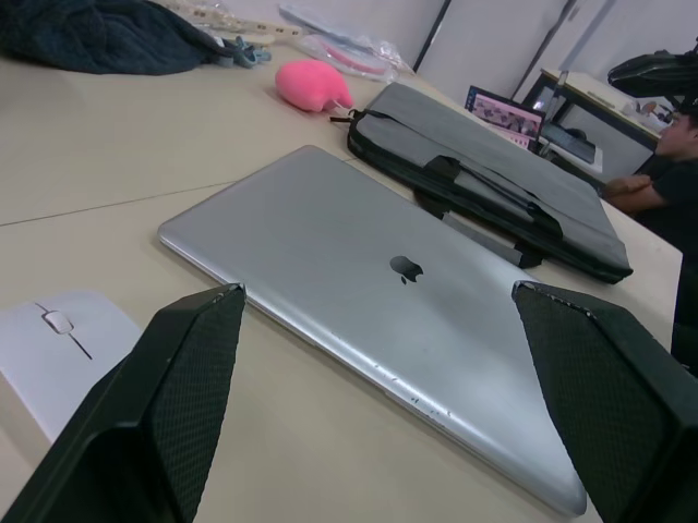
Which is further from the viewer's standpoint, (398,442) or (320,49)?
(320,49)

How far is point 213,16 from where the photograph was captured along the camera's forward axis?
22.77 inches

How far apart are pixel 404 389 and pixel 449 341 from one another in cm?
7.5

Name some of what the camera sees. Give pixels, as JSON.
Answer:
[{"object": "seated person", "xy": [666, 174]}]

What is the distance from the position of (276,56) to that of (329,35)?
0.259 m

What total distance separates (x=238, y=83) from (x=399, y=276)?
1.228 ft

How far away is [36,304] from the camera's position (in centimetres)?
22.3

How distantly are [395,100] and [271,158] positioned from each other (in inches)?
10.27

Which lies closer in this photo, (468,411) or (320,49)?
(468,411)

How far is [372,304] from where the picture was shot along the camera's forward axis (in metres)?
0.323

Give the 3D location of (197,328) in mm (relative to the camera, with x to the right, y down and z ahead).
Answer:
(-25, 12, 74)

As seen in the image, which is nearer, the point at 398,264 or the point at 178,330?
the point at 178,330

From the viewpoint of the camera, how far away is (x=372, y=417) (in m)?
0.251

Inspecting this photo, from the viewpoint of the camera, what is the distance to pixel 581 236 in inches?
19.77

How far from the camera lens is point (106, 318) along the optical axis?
0.734 ft

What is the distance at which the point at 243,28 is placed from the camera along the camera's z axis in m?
0.621

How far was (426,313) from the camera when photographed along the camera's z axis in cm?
33.8

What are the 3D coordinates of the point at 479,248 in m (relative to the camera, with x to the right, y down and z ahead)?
(0.135, -0.012, 0.436)
